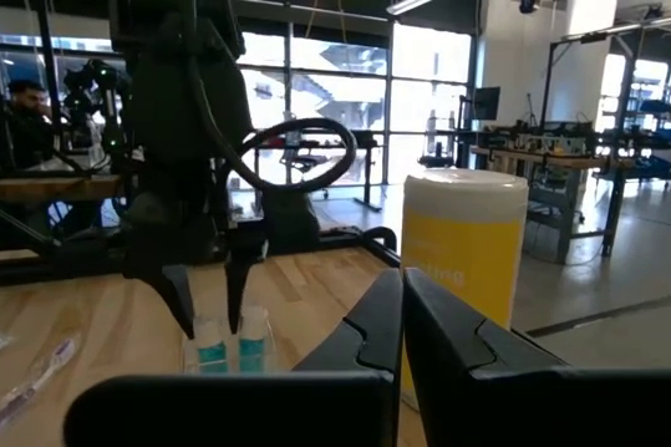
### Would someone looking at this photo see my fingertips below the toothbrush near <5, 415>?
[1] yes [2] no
2

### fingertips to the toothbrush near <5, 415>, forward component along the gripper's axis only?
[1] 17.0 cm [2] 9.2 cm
1

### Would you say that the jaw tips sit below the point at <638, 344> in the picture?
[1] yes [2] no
2

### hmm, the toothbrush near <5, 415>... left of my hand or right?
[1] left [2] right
1

